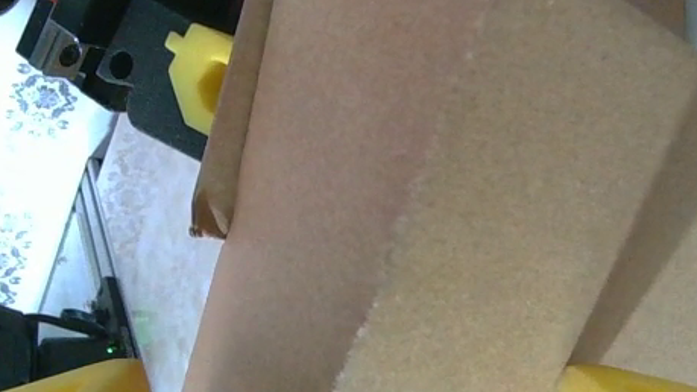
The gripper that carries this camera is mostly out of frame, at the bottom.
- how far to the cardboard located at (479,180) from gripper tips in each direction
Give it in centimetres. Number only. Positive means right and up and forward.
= +1.3, +4.3, -1.1
